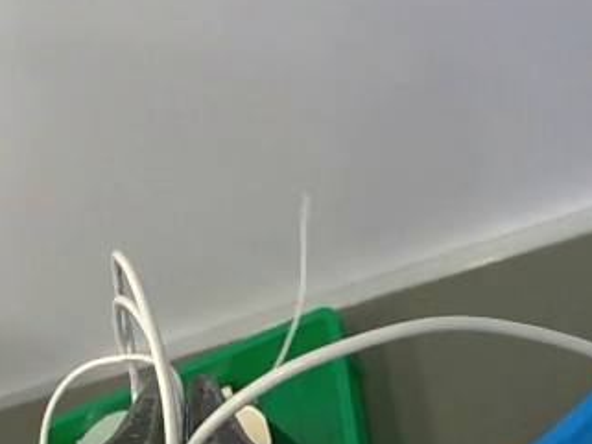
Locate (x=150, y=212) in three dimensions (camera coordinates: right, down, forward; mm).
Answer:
(-139, -9, 682)

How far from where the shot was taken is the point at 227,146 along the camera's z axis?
618 mm

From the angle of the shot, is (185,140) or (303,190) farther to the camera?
(303,190)

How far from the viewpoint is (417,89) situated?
57.5 cm

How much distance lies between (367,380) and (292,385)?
78 mm

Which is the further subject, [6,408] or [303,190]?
[6,408]

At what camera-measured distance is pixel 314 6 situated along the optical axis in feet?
1.716

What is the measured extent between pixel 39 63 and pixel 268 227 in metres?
0.256

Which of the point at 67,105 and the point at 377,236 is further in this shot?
the point at 377,236

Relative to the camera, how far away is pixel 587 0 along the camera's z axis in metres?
0.521

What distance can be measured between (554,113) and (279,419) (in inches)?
13.96

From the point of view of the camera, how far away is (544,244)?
65.8 cm

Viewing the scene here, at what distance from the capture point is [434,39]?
543mm

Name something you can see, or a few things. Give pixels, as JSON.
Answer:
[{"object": "white cable", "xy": [426, 325]}]

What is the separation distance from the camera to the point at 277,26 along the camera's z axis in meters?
0.535

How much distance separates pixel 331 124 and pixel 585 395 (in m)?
0.284

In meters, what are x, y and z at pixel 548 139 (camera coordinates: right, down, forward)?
(0.198, -0.064, 0.610)

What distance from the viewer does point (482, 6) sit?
0.524m
